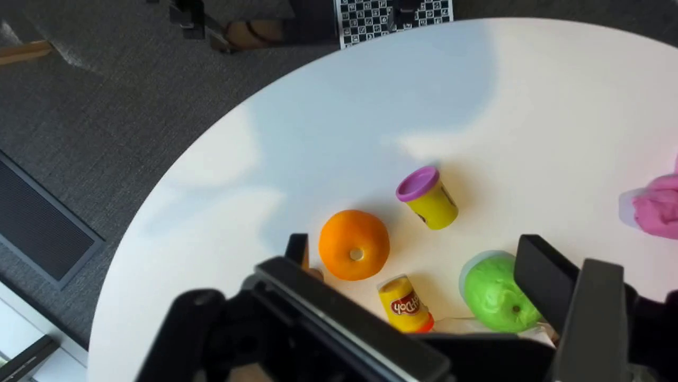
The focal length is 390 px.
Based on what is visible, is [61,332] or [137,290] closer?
[137,290]

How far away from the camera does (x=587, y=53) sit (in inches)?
15.53

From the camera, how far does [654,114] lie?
1.329 feet

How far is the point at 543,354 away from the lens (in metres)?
0.088

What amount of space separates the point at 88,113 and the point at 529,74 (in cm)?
131.3

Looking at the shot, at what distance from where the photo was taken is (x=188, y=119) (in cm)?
122.9

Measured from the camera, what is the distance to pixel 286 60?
1.177 metres

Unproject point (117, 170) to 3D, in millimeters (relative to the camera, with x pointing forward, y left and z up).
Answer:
(1278, 735, 75)

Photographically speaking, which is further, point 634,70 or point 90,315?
point 90,315

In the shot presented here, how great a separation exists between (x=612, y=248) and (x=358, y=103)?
1.077 feet

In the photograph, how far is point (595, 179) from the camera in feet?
1.390

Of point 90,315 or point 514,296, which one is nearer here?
point 514,296

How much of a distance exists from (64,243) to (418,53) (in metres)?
1.431

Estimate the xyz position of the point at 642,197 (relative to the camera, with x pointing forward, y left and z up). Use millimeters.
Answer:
(420, -325, -5)

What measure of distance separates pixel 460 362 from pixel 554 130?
16.08 inches

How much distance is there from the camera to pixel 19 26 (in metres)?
1.189

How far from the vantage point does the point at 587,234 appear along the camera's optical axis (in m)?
0.437
